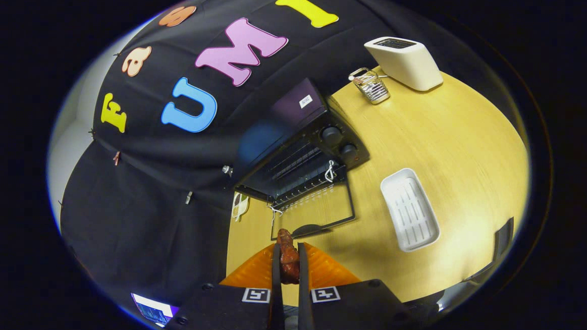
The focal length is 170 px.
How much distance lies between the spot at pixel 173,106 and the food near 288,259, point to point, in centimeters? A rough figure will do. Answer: 97 centimeters
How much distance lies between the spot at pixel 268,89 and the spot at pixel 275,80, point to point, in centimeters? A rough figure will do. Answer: 6 centimeters
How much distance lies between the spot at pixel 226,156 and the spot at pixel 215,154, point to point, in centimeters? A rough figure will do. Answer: 8 centimeters
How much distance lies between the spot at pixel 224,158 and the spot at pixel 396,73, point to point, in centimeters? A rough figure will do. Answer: 99 centimeters
